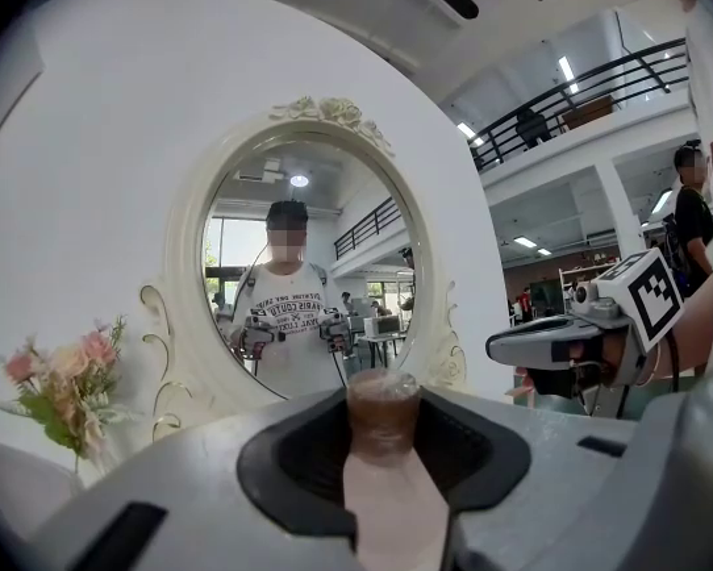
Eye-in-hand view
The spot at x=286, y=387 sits 0.296 meters from the camera.
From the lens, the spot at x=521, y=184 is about 1.900 meters away.
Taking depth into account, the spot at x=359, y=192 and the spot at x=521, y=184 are 2.760 meters apart.
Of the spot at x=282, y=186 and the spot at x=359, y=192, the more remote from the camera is the spot at x=359, y=192.
